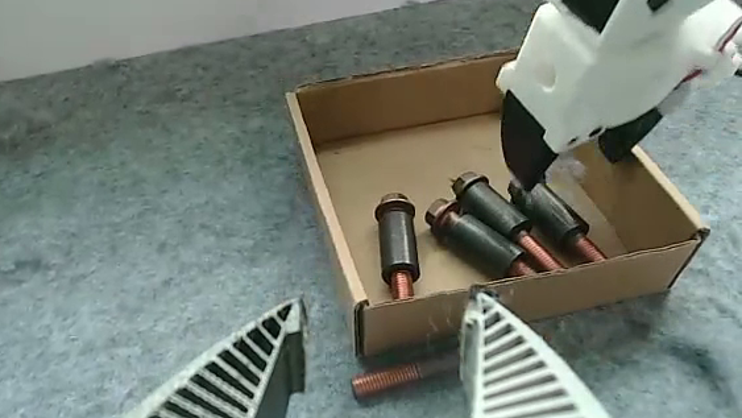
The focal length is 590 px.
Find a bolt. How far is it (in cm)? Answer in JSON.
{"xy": [394, 211], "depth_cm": 29.7}
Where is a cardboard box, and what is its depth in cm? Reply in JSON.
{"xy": [401, 129], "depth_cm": 36.7}
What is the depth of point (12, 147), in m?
0.382
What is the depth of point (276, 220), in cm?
32.1
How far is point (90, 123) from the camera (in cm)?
39.5
